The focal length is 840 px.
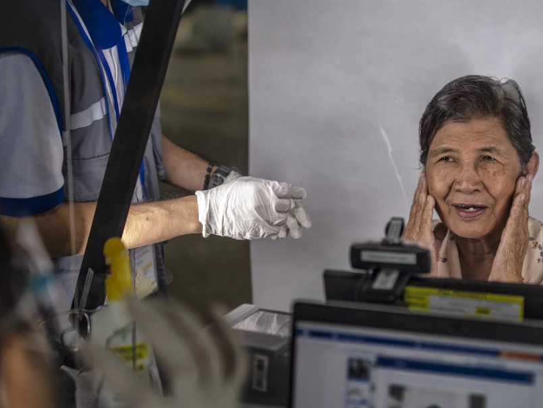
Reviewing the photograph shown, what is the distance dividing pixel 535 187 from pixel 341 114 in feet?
1.68

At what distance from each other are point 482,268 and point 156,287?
2.74 feet

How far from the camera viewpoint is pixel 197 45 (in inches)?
86.8

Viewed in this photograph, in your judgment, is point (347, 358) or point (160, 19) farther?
point (160, 19)

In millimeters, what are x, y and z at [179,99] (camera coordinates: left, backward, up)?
(233, -2191, 266)

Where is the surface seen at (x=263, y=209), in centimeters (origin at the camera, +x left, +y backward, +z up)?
(2, -212, -1)

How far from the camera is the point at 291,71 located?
2.14 m

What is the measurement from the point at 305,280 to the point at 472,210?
483 millimetres

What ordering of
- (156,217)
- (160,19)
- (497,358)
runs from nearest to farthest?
1. (497,358)
2. (160,19)
3. (156,217)

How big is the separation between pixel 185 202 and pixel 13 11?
0.59m

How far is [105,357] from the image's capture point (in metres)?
0.82

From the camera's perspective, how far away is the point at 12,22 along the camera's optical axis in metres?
1.97

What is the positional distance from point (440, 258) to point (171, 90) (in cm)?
81

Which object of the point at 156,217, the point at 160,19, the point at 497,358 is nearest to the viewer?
the point at 497,358

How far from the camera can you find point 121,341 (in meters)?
1.34

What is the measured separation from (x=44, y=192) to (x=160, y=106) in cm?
39

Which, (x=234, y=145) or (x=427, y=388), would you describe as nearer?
(x=427, y=388)

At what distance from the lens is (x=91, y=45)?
204cm

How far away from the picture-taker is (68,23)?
2021 millimetres

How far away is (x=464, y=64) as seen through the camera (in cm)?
198

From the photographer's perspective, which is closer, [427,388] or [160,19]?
[427,388]

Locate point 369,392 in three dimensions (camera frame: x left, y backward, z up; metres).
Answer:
(-0.12, -1.05, -0.24)

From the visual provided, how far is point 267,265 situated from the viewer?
2262 millimetres
